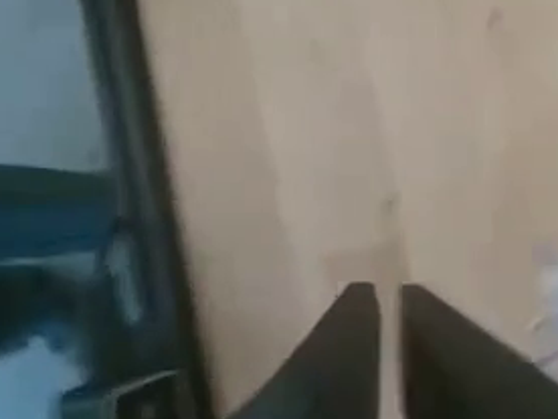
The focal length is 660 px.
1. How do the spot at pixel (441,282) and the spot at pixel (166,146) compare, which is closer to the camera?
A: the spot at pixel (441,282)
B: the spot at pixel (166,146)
A
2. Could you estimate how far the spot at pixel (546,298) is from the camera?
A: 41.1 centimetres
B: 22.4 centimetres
B
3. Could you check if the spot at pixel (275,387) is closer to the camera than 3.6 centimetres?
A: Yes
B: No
B
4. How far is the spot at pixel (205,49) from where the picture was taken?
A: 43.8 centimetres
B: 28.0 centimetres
B
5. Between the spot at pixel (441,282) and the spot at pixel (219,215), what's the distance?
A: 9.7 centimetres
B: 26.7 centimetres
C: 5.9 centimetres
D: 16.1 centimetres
A
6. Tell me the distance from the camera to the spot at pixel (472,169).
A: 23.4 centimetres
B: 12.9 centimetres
A
